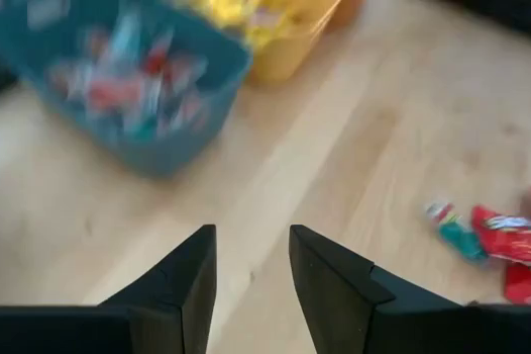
Q: Relative to the gripper's fingertips, which is closer, the small sweet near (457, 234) or the teal bin near (35, 26)?
(A) the teal bin
(B) the small sweet
A: (B)
Q: Horizontal direction for moving the yellow bin near (280, 57) to the small sweet? (left/right)
(A) right
(B) left
A: (A)
Q: Would the red packet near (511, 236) remain out of reach after the fingertips travel 500 millimetres straight toward it?
(A) No
(B) Yes
A: (A)
Q: Using the yellow bin near (280, 57) as the origin, is the red packet up or down along the image's vertical axis?
(A) up
(B) down
A: (B)
